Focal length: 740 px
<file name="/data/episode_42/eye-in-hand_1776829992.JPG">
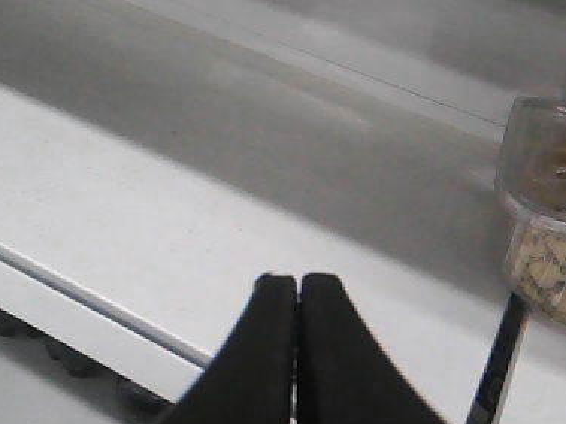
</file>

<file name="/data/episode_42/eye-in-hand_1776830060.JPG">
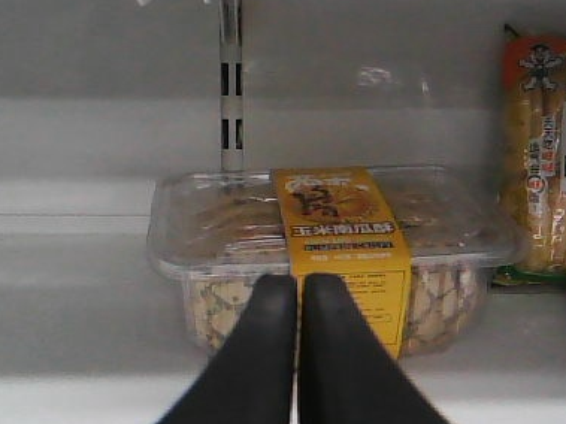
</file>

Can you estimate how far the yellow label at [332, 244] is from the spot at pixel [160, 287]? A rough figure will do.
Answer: 192 mm
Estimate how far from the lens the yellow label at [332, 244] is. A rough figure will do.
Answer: 454 mm
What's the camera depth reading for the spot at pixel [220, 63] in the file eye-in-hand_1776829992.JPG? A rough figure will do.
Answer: 687 mm
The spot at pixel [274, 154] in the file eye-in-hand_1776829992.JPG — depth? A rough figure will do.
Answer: 581 mm
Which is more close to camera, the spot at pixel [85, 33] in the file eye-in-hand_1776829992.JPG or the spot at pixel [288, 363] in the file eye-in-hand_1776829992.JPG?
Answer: The spot at pixel [288, 363] in the file eye-in-hand_1776829992.JPG
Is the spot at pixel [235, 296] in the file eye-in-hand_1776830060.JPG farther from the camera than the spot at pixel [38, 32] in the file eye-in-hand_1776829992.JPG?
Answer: No
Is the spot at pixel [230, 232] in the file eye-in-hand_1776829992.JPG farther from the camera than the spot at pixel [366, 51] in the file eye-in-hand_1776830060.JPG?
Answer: No
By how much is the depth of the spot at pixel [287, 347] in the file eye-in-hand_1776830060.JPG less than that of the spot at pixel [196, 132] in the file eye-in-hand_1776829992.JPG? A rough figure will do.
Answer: 495 mm
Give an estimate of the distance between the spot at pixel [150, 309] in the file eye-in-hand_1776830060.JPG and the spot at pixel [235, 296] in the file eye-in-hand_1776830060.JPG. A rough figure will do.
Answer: 123 mm
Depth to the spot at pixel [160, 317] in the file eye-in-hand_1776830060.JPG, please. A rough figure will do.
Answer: 556 mm
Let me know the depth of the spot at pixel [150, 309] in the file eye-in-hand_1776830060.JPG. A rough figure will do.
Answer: 564 mm
